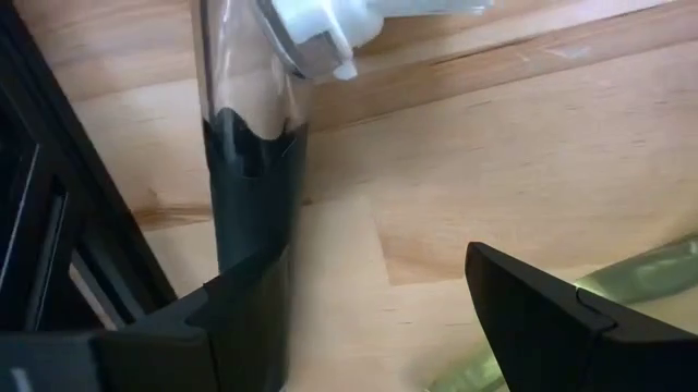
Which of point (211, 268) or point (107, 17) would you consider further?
point (211, 268)

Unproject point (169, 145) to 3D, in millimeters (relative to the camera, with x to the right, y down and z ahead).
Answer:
(-71, -21, 136)

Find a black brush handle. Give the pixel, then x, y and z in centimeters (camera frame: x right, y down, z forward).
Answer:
[245,186], at (-3.2, -0.4, 10.6)

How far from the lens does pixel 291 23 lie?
0.274 feet

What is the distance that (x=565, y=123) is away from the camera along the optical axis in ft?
0.39

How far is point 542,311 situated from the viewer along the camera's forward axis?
0.235ft

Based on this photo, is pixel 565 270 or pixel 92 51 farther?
pixel 565 270

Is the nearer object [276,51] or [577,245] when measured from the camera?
[276,51]

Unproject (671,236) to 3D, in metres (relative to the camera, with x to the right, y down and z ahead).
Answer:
(0.121, 0.014, 0.132)

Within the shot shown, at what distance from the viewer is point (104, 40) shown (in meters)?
0.12

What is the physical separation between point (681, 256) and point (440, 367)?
11.2 centimetres

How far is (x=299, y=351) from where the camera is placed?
0.604ft

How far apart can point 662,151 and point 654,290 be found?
0.192 ft

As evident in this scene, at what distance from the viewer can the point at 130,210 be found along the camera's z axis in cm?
15.2

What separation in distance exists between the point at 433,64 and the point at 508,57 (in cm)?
2.3

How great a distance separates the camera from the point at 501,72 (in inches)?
4.41

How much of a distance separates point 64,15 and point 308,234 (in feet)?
0.38

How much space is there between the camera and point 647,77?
0.356 feet
